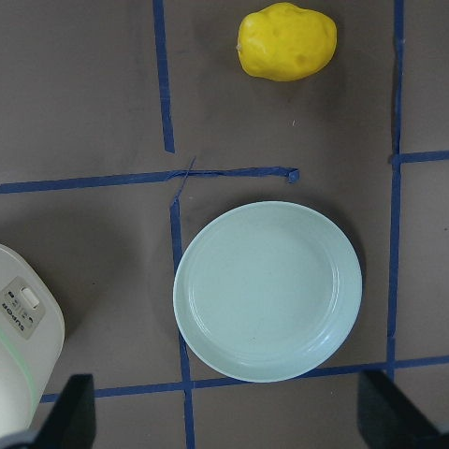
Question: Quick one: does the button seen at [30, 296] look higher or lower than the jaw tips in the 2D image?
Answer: higher

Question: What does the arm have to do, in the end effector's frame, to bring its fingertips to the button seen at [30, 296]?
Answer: left: 0.156m, down: 0.027m, forward: 0.225m

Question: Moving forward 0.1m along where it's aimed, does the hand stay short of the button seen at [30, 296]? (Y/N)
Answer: Y

